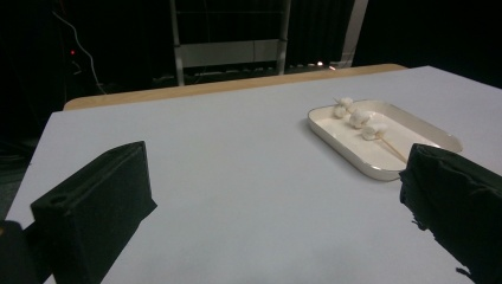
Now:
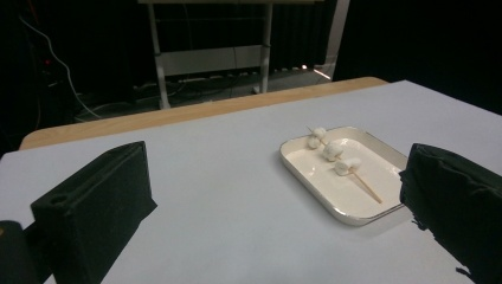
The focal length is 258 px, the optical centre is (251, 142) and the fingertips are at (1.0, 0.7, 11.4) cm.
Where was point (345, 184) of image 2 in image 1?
[372, 148]
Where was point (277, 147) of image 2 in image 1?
[304, 115]
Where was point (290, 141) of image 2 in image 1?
[317, 109]
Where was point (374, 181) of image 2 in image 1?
[401, 146]
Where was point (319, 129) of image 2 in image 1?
[345, 99]
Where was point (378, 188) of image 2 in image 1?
[404, 151]
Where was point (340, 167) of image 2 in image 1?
[367, 132]
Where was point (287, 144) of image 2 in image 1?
[314, 111]
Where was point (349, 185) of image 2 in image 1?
[376, 148]
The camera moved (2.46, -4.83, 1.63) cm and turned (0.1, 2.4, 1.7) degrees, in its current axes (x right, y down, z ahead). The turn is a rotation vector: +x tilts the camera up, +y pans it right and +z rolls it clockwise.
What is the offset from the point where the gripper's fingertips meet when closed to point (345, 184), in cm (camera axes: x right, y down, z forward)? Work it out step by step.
In image 1: (372, 148)
Lens distortion: small
With the camera's turn undone = (372, 148) rotated by (-0.1, -2.4, -1.7) degrees = (359, 145)
Shift in y = 145 − 184 = -39 px
Pixels from centre = 145 − 142 = 3 px
Depth = (focal length × move down − pixels from centre × move ahead) / shift = (258 × (-4.83) − 3 × 1.63) / (-39) = (-1246.14 − 4.89) / (-39) = -1251.03 / (-39) = 32.1 cm
Right of the camera = (x − centre x) × depth / focal length = (345 − 251) × 32.1 / 258 = 11.7 cm
Down from the camera = (y − centre y) × depth / focal length = (184 − 142) × 32.1 / 258 = 5.2 cm
From the fingertips = (right, down, depth) − fingertips = (11.7, 5.2, 32.1) − (1.0, 0.7, 11.4) = (10.7, 4.5, 20.7) cm
If I closed now, would that point be between the fingertips? no
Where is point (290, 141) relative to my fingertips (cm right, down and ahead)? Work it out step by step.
In image 1: (317, 109)
Lens distortion: small
With the camera's turn undone = (317, 109) rotated by (-0.1, -2.4, -1.7) degrees = (305, 108)
Shift in y = 108 − 141 = -33 px
Pixels from centre = 108 − 142 = -34 px
Depth = (focal length × move down − pixels from centre × move ahead) / shift = (258 × (-4.83) − (-34) × 1.63) / (-33) = (-1246.14 − (-55.42)) / (-33) = -1190.72 / (-33) = 36.1 cm
Right of the camera = (x − centre x) × depth / focal length = (290 − 251) × 36.1 / 258 = 5.5 cm
Down from the camera = (y − centre y) × depth / focal length = (141 − 142) × 36.1 / 258 = -0.1 cm
From the fingertips = (right, down, depth) − fingertips = (5.5, -0.1, 36.1) − (1.0, 0.7, 11.4) = (4.5, -0.8, 24.7) cm
If I closed now, would that point be between the fingertips? no
